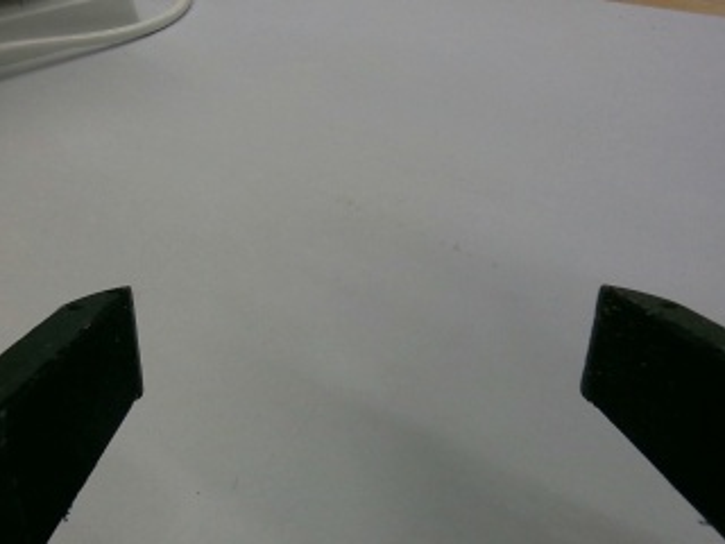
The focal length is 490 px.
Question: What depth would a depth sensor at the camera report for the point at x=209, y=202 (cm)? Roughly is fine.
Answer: About 20 centimeters

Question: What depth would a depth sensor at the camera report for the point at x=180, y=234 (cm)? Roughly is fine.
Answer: About 19 centimeters

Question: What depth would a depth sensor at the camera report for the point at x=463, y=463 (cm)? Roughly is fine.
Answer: About 14 centimeters

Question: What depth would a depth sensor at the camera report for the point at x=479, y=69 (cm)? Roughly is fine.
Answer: About 27 centimeters

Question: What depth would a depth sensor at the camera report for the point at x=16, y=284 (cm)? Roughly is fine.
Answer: About 17 centimeters

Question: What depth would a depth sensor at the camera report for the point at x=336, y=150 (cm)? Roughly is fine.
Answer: About 22 centimeters

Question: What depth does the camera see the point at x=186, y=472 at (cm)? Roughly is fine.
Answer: About 13 centimeters

